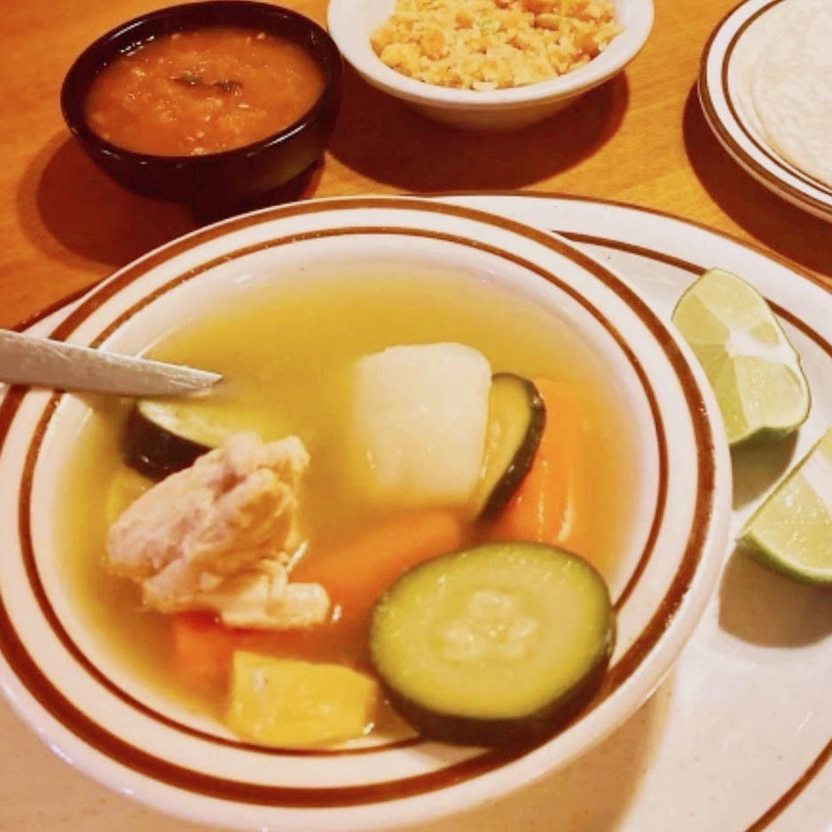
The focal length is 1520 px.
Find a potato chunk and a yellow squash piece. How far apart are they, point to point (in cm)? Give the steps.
Potato chunk: at (421, 421), depth ≈ 38.8 cm
Yellow squash piece: at (298, 701), depth ≈ 32.8 cm
Difference across the image ≈ 6.6 cm
Depth difference = 38.8 - 32.8 = 6.0 cm
Total distance = √(difference across the image² + depth difference²) = √(6.6² + 6.0²) = 8.9 cm
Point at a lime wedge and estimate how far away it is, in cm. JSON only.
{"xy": [743, 357], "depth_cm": 40.8}
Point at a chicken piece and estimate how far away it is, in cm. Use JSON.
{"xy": [222, 537], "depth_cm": 33.1}
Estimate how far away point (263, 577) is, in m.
0.348
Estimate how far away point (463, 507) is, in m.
0.377
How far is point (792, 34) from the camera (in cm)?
53.9
